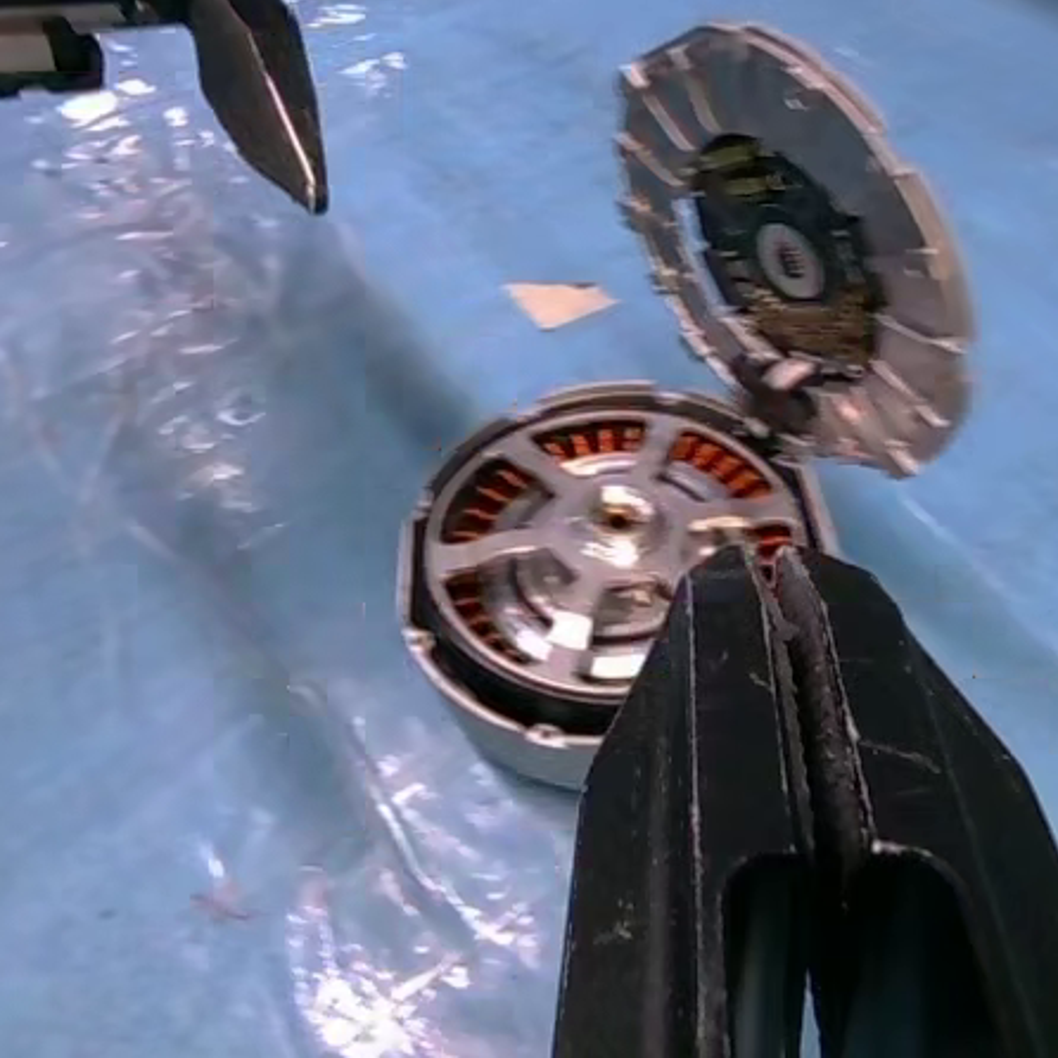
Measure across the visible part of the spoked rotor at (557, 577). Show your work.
True size: about 8.8 cm
Endpoints: (440, 686), (734, 414)
Apparent size = sqrt((734 - 440)^2 + (686 - 414)^2) = 401 px
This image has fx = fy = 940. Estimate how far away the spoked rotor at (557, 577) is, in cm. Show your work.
Distance from the camera = focal length * true size / apparent size = 940 * 8.8 / 401 = 20.6 cm
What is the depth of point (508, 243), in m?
0.318
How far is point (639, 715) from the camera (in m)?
0.075
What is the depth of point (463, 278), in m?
0.306
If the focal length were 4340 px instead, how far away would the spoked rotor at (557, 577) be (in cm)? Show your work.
Distance from the camera = focal length * true size / apparent size = 4340 * 8.8 / 401 = 95.2 cm
